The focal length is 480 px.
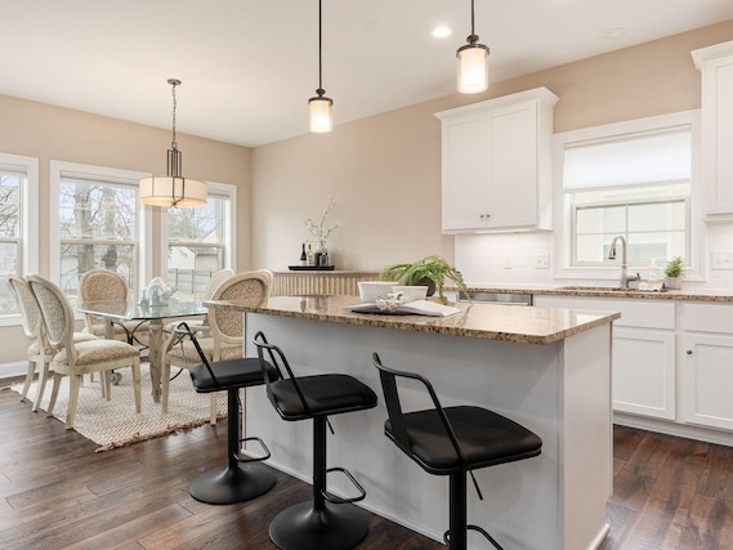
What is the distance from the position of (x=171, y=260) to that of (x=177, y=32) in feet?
10.5

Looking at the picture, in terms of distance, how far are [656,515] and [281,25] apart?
355 cm

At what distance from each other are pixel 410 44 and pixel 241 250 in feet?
13.0

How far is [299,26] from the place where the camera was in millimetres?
3320

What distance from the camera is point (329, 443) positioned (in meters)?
2.32

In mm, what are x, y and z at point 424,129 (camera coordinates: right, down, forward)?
(577, -1446, 4759)

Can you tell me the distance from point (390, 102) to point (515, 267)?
6.81 feet

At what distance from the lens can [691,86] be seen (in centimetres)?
331

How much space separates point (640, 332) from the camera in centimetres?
310

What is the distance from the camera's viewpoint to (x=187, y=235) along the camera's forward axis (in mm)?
6150

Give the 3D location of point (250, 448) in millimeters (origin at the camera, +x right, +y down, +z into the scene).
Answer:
(-661, 992, 2743)

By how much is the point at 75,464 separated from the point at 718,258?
4.22m

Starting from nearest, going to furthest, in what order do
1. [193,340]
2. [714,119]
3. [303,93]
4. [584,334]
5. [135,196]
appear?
[584,334], [193,340], [714,119], [303,93], [135,196]

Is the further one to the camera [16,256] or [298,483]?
[16,256]

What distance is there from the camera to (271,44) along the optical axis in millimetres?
3591

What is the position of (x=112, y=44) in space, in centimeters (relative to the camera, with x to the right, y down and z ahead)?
(-188, -170, 357)

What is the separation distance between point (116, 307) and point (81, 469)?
161 cm

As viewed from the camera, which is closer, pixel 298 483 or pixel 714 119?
pixel 298 483

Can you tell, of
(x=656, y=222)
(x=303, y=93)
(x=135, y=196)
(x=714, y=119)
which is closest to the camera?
(x=714, y=119)

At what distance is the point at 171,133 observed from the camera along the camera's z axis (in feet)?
19.1

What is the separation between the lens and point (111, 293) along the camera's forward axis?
4.69 meters

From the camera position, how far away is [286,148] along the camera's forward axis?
6220 millimetres

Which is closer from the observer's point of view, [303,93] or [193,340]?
[193,340]
